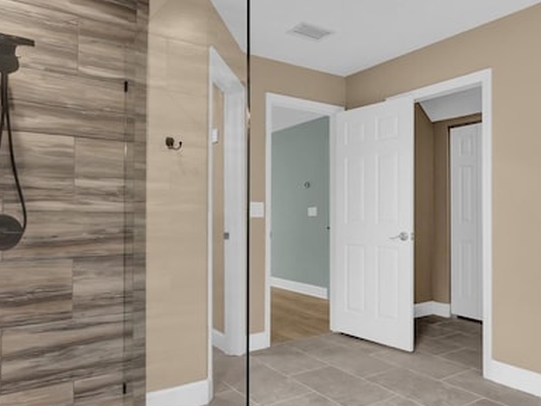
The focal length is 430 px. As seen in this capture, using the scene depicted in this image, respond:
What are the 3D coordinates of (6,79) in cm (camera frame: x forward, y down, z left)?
(181, -52, 113)

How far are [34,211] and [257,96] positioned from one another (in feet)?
7.58

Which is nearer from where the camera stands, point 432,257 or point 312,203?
point 432,257

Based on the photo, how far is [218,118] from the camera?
4.61ft

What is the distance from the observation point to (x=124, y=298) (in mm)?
2025

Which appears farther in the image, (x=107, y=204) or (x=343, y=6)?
(x=343, y=6)

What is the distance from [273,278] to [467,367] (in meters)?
3.83

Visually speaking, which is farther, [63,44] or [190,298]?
[63,44]

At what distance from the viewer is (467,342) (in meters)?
3.79

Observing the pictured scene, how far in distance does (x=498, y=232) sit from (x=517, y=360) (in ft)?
2.81

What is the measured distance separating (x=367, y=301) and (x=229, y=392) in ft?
8.72

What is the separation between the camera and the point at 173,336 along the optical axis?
167 cm

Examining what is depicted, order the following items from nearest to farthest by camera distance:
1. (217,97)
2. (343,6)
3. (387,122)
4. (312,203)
(217,97) < (343,6) < (387,122) < (312,203)

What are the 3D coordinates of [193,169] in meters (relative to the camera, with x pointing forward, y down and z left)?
(1.57, -0.12, 0.28)

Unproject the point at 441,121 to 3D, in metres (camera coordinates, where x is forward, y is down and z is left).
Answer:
(4.89, -0.89, -1.88)

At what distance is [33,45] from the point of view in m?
1.88

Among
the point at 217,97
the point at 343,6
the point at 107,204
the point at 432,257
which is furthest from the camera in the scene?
the point at 432,257

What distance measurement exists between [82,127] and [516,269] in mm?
2790

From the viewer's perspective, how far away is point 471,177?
4.68 meters

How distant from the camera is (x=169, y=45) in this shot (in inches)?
69.1

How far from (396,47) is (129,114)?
2447 millimetres

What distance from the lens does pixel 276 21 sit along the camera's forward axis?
311 centimetres

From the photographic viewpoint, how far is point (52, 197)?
1.90 meters
